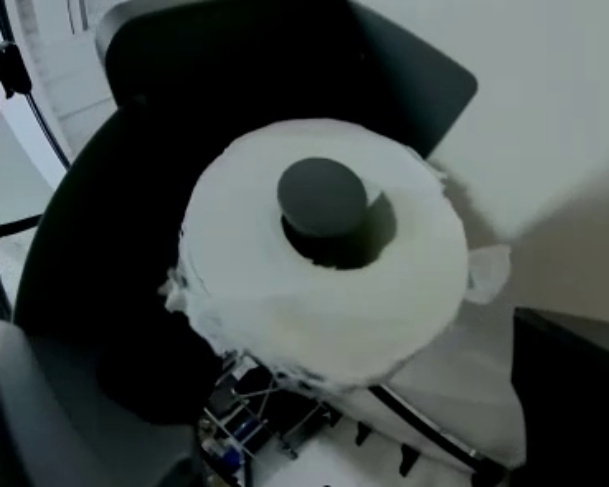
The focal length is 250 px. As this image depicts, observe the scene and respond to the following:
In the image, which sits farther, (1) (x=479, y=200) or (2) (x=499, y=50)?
(1) (x=479, y=200)

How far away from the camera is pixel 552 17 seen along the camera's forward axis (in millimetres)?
35

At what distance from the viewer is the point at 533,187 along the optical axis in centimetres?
7.8

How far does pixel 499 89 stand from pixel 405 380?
0.268 m

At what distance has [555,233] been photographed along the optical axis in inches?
3.19

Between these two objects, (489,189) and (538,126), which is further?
(489,189)

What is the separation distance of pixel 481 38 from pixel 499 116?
3.3cm

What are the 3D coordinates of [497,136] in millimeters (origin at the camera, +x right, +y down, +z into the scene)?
(80, -43, 77)

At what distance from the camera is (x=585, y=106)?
0.045m

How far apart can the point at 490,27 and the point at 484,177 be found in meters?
0.066

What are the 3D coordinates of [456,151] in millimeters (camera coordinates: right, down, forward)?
(69, -41, 94)

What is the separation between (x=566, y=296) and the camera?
91 mm

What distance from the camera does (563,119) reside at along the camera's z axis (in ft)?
0.176

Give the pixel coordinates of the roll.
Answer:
(330, 276)

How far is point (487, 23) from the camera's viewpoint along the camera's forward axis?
5.2 cm

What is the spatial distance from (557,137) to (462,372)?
195 millimetres

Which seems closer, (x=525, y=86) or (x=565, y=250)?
(x=525, y=86)

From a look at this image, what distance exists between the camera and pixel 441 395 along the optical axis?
0.217 m
